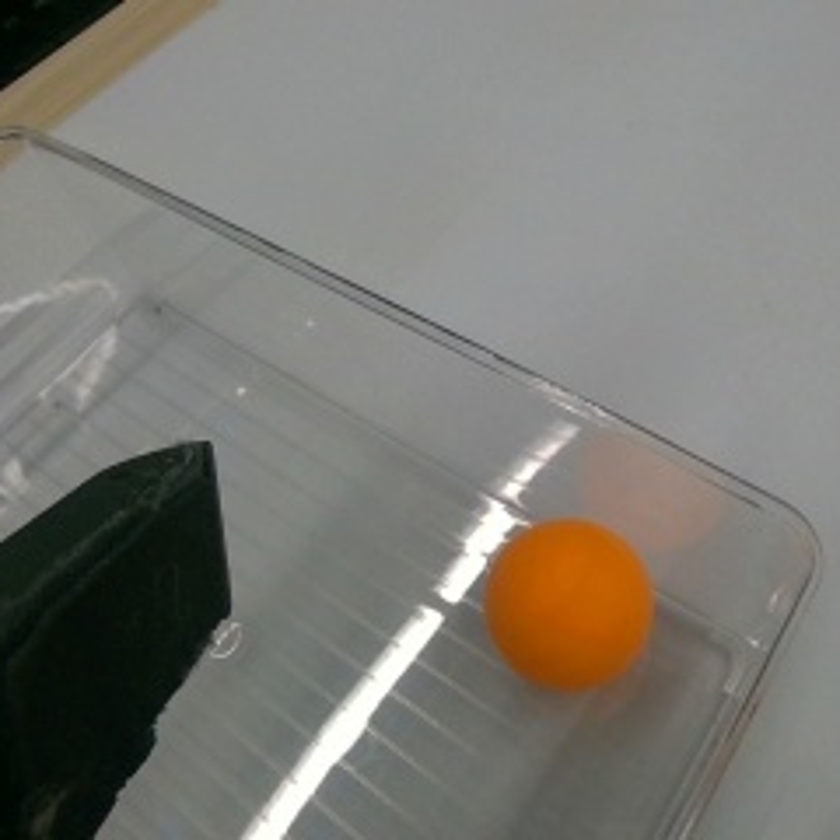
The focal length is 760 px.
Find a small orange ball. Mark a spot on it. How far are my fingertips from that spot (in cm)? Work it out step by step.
Where the fingertips would meet: pixel (593, 470), depth ≈ 11.4 cm
Small orange ball: pixel (568, 600), depth ≈ 17.1 cm
Forward = object depth - fingertip depth = 17.1 - 11.4 = 5.7 cm
Right of the fingertips ≈ -0.1 cm
Down from the fingertips ≈ 3.3 cm
Straight-line distance = sqrt(forward^2 + right^2 + down^2) = sqrt(5.7^2 + (-0.1)^2 + 3.3^2) = 6.6 cm
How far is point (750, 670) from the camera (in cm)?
19.6
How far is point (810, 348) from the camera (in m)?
0.247
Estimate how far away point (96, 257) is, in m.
0.277
